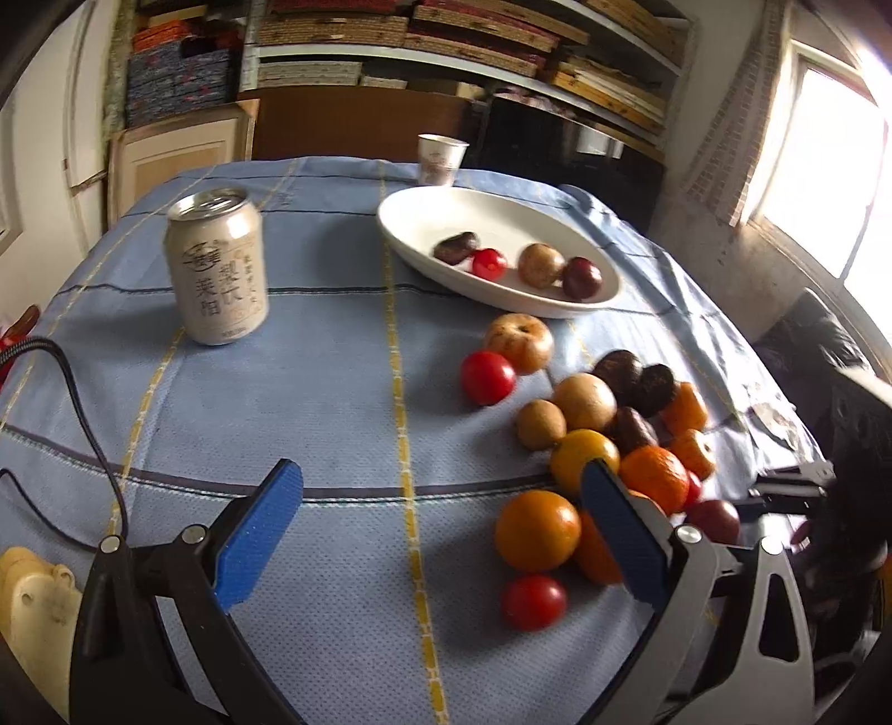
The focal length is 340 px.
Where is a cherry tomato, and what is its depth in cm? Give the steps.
Position in the image: (488, 262)
Opposite edges: (472, 257), (505, 270)
Apparent span = sqrt((505 - 472)^2 + (270 - 257)^2) = 35 px
Real span ≈ 2.9 cm
Depth = focal length * real span / apparent span = 340 * 2.9 / 35 = 28.2 cm
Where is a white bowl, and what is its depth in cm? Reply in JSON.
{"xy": [419, 217], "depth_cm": 34.9}
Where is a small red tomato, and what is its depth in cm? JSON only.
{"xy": [534, 603], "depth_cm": 10.7}
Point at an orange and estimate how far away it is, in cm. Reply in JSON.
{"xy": [537, 527], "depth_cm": 12.2}
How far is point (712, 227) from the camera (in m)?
1.112
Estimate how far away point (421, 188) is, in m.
0.362
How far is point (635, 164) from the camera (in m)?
1.192
